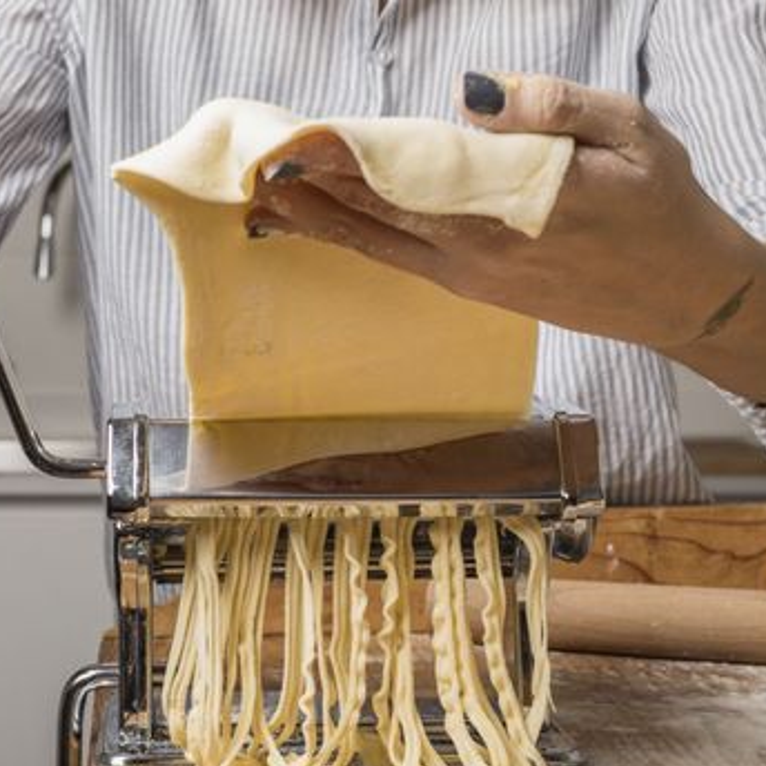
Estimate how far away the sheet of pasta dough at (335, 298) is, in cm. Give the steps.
Edge pixels: (112, 167), (568, 167)
True size: about 19.0 cm
Size in pixels = 568 - 112 = 456 px
Focal length: about 1790 px
Distance from the camera = focal length * true size / size in pixels = 1790 * 19.0 / 456 = 74.6 cm
